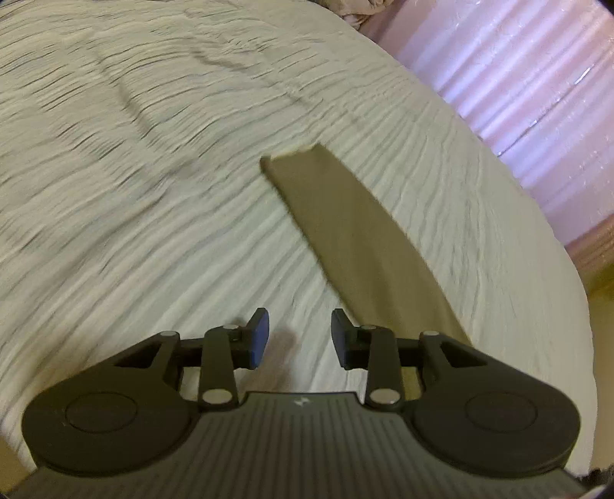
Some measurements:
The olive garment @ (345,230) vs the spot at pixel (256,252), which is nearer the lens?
the spot at pixel (256,252)

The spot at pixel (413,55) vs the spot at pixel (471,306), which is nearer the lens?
the spot at pixel (471,306)

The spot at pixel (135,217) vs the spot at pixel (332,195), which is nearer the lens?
the spot at pixel (135,217)

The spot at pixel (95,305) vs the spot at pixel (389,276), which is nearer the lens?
the spot at pixel (95,305)

